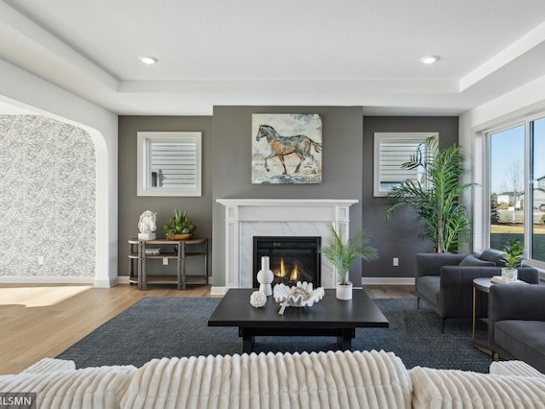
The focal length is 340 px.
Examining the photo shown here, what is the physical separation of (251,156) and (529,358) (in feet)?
11.6

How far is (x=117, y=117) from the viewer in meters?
5.26

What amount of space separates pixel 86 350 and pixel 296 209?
2.73 metres

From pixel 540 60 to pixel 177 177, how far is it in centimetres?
463

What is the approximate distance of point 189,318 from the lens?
3.64m

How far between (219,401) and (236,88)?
397 cm

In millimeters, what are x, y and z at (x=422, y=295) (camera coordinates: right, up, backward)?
(1660, -1001, -3692)

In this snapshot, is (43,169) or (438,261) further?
(43,169)

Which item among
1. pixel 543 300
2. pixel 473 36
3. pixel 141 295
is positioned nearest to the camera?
pixel 543 300

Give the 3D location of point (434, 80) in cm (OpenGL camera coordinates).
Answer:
(198, 152, -408)

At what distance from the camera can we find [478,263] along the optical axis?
3.44 metres

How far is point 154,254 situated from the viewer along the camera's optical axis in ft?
16.1

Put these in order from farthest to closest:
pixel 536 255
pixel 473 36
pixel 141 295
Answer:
pixel 141 295, pixel 536 255, pixel 473 36

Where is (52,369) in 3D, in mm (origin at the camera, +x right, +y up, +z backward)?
(-776, -581, -1215)

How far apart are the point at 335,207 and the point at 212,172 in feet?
5.85

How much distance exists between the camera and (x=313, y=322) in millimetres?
2357

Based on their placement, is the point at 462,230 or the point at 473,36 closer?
the point at 473,36

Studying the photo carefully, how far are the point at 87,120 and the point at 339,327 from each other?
13.5ft

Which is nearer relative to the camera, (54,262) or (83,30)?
(83,30)

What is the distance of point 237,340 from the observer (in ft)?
10.0

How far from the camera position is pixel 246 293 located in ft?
10.0

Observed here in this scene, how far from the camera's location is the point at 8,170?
5.28 metres

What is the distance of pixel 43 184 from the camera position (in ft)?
17.3
